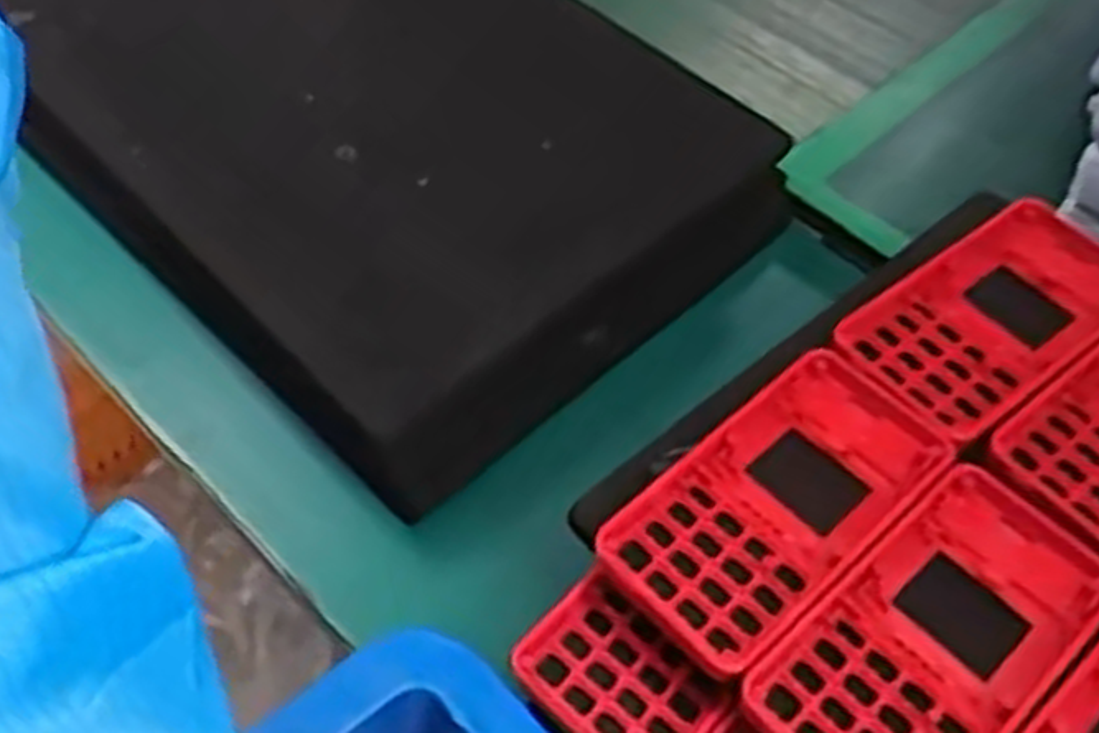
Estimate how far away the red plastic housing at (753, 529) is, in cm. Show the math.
Edges: (879, 388), (652, 619)
Actual span: about 11.2 cm
Apparent span = sqrt((879 - 652)^2 + (619 - 388)^2) = 324 px
Focal length: about 1200 px
Distance from the camera = focal length * actual span / apparent span = 1200 * 11.2 / 324 = 41.5 cm
